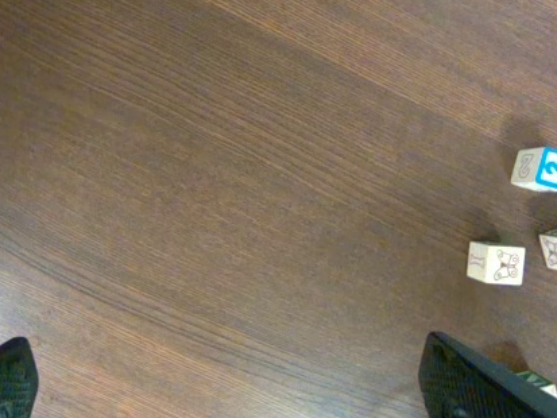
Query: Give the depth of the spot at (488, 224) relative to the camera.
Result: 39.6 cm
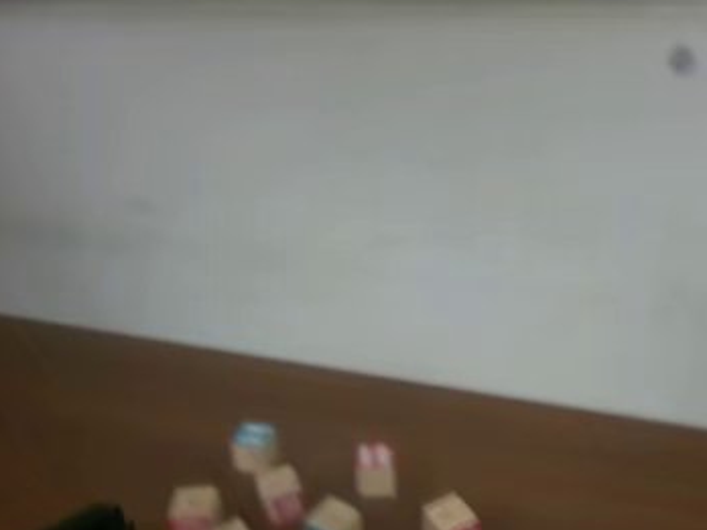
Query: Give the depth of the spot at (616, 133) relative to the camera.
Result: 50.7 cm
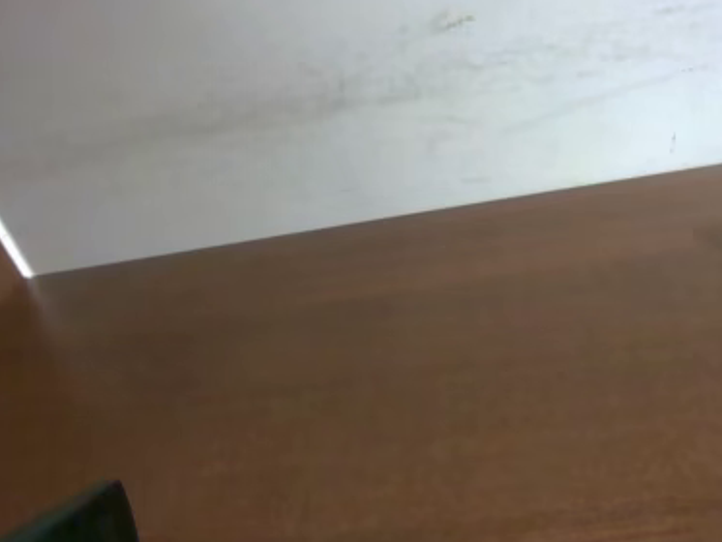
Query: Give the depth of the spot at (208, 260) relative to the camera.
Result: 67.8 cm
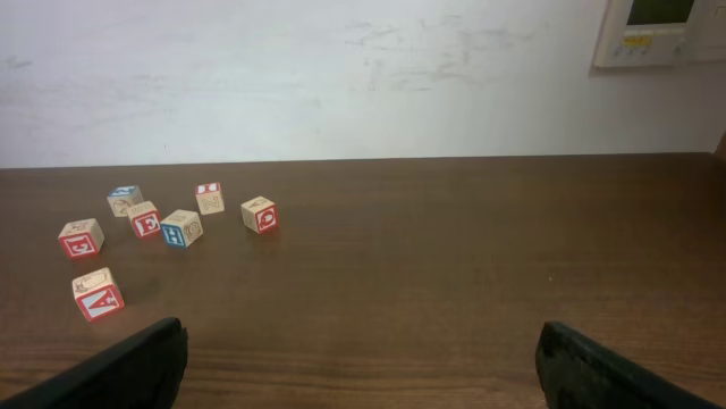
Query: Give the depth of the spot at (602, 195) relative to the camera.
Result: 49.5 cm
